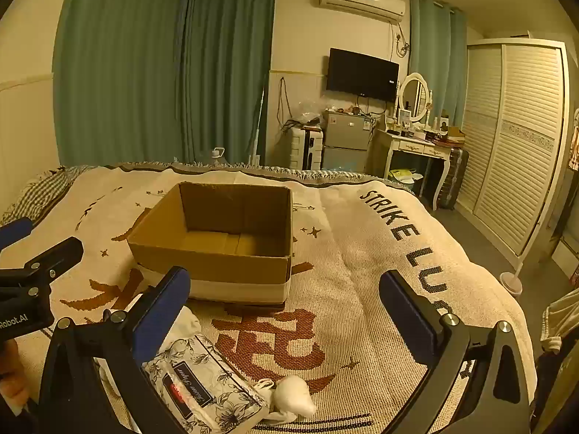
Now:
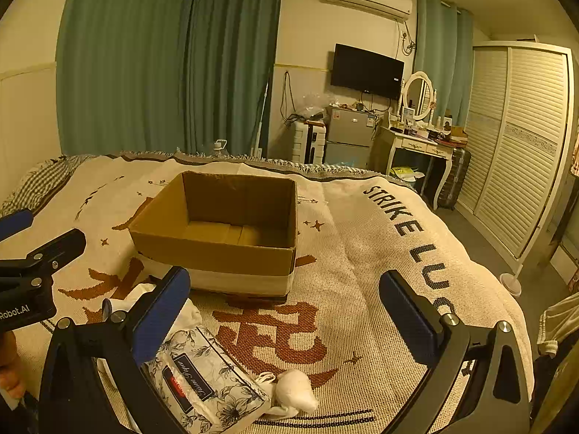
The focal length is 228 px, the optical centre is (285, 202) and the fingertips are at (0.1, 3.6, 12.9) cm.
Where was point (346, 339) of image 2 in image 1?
[343, 345]
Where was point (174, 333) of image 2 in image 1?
[173, 341]
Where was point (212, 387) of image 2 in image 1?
[211, 394]
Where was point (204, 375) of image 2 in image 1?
[203, 382]
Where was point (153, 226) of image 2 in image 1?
[151, 238]
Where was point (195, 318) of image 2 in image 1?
[194, 327]
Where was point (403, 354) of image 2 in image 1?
[400, 358]
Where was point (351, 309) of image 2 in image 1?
[348, 315]
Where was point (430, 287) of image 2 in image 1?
[427, 291]
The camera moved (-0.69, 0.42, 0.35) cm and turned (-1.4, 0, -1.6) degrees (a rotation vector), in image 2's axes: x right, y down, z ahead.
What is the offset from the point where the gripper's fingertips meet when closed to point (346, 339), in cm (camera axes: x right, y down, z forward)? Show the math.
Match in image 1: (343, 345)
Lens distortion: too large to triangulate
Estimated depth ≈ 22.4 cm
Right of the camera ≈ 7.1 cm
Down from the camera ≈ 16.1 cm
From the fingertips = (right, down, depth) - fingertips = (7.1, 16.1, 22.4) - (0.1, 3.6, 12.9) = (7.0, 12.5, 9.5) cm
Between the fingers? no
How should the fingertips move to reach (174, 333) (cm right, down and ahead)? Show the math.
Match in image 1: (173, 341)
Lens distortion: too large to triangulate
Estimated depth ≈ 17.6 cm
Right of the camera ≈ -10.9 cm
Down from the camera ≈ 12.8 cm
From the fingertips = (right, down, depth) - fingertips = (-10.9, 12.8, 17.6) - (0.1, 3.6, 12.9) = (-11.0, 9.2, 4.7) cm
Between the fingers? no
